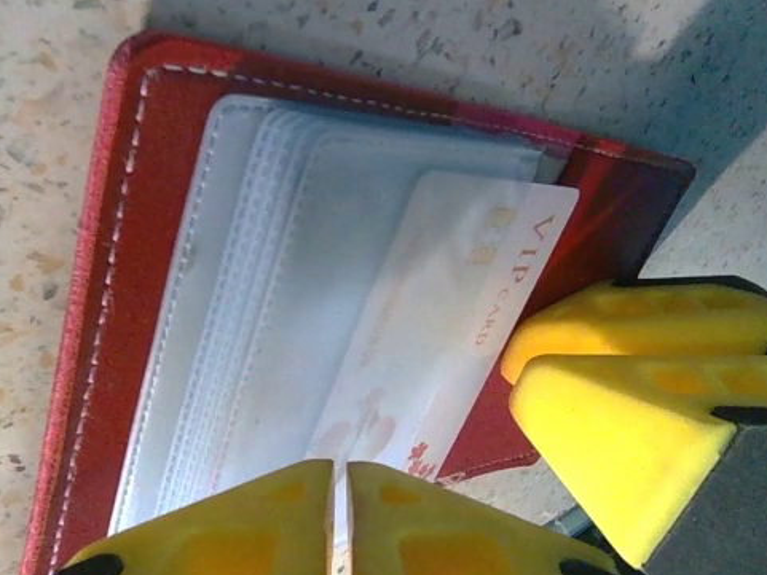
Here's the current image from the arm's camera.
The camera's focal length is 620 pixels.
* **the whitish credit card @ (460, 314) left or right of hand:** Right.
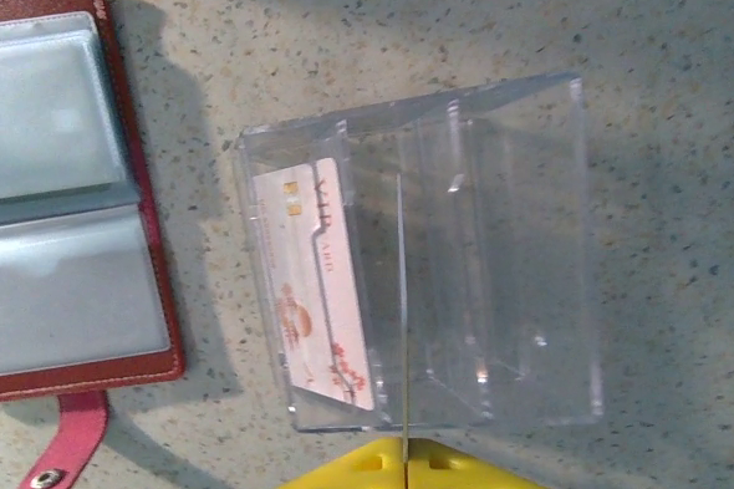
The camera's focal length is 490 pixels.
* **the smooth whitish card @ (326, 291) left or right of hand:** Left.
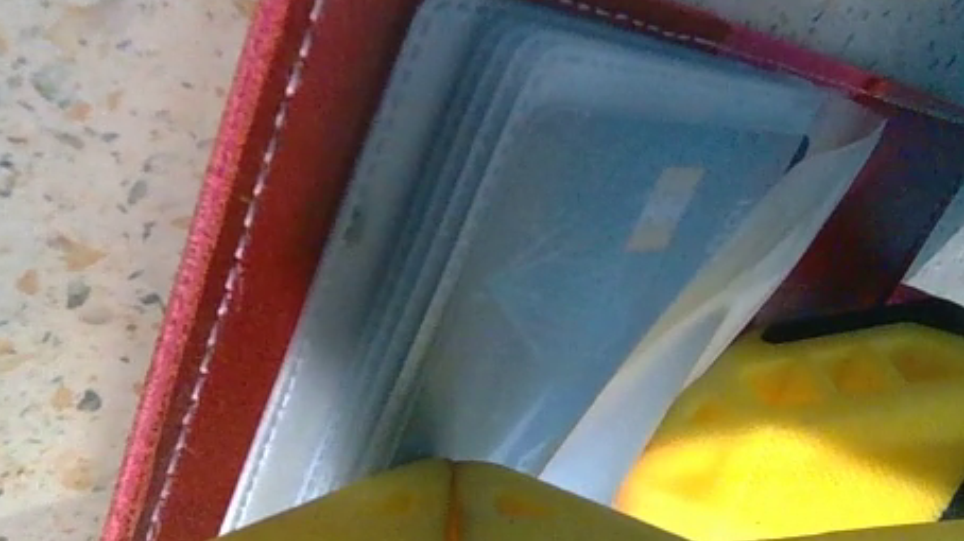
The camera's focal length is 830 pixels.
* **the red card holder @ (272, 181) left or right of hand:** Left.
